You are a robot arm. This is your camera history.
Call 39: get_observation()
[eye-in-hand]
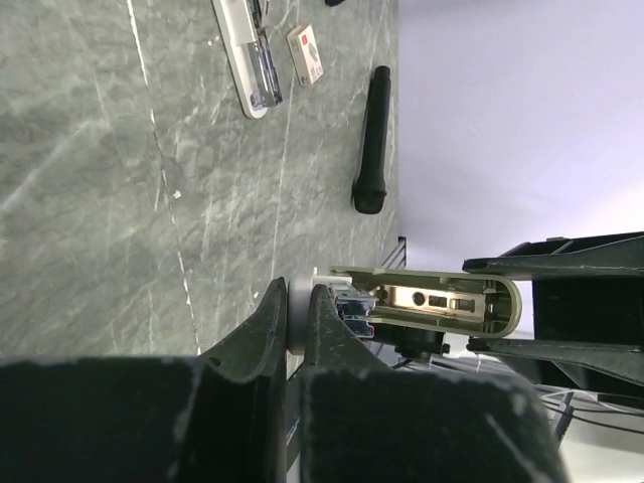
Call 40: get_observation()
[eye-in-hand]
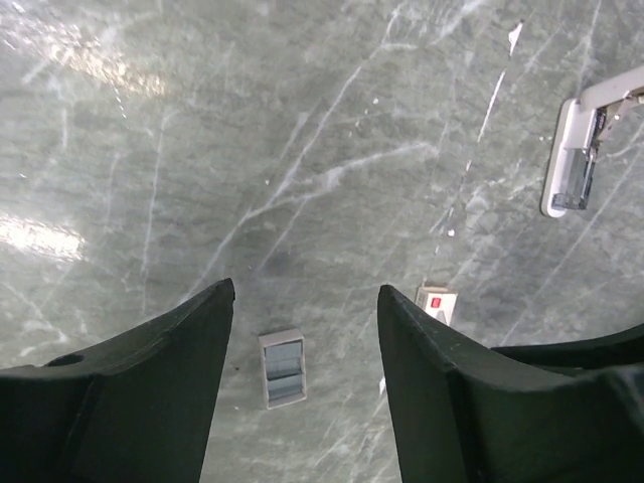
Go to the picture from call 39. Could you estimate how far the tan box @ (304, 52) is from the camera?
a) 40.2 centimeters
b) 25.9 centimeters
a
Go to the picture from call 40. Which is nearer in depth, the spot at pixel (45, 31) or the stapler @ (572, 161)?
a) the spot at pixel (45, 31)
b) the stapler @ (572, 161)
a
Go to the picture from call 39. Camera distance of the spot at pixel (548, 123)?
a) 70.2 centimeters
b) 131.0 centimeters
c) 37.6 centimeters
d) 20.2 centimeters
a
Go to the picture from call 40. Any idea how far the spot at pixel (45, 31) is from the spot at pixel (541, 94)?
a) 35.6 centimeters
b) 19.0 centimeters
a
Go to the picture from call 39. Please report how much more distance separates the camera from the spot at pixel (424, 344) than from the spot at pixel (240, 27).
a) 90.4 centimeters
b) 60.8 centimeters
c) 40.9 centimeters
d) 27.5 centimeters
d
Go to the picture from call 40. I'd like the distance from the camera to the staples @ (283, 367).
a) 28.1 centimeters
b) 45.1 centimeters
a
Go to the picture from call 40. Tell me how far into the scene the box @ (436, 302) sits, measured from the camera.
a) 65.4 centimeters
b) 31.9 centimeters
b
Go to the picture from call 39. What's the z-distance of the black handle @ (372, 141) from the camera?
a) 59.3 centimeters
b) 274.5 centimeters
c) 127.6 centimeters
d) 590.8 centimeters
a
